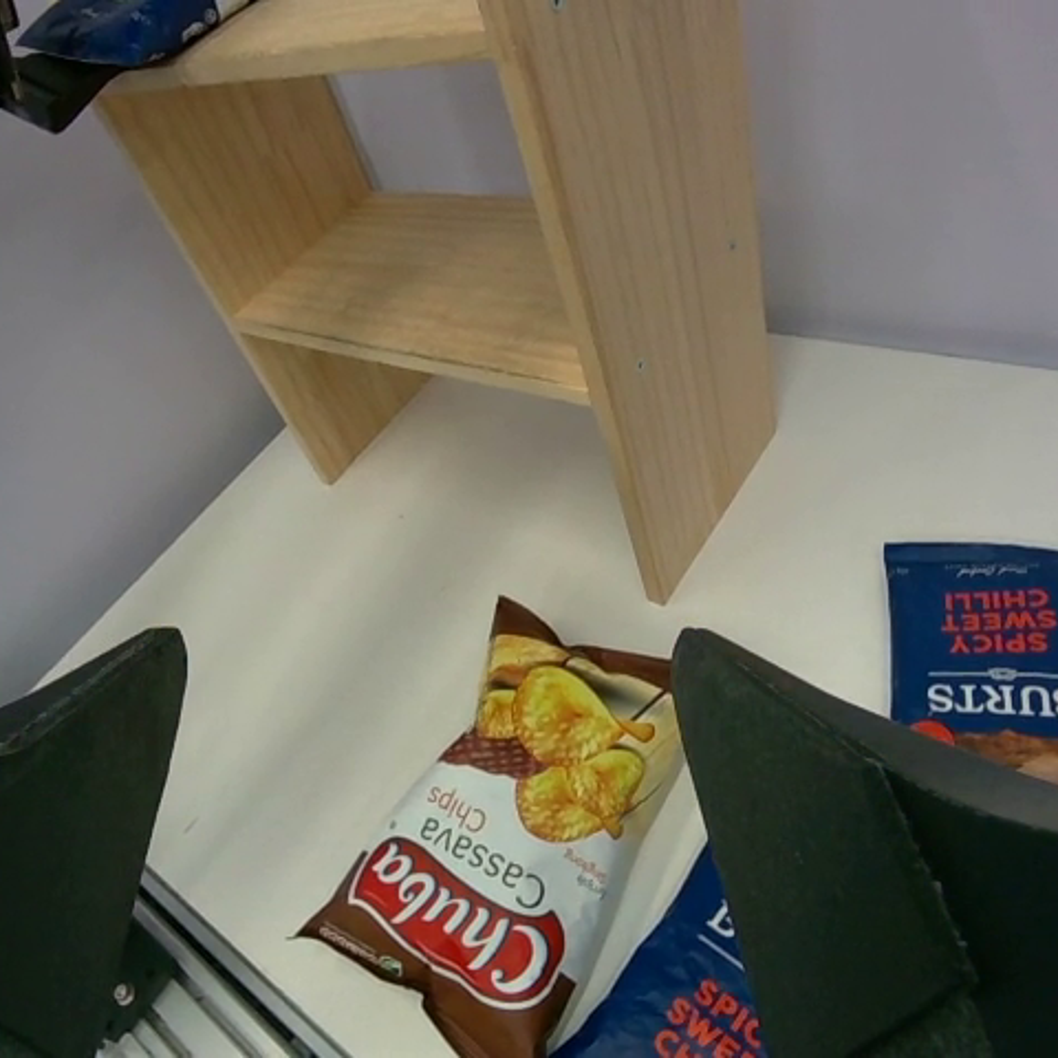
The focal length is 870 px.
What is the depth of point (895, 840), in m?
0.078
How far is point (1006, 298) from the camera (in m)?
0.675
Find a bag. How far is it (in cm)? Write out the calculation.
Position in the image: (477, 898)
Endpoints: (421, 993), (626, 653)
Size in the image = sqrt((626 - 421)^2 + (993 - 653)^2) = 397 px
Actual size: about 24.3 cm
Depth = focal length * actual size / size in the image = 870 * 24.3 / 397 = 53.3 cm
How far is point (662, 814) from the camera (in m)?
0.557
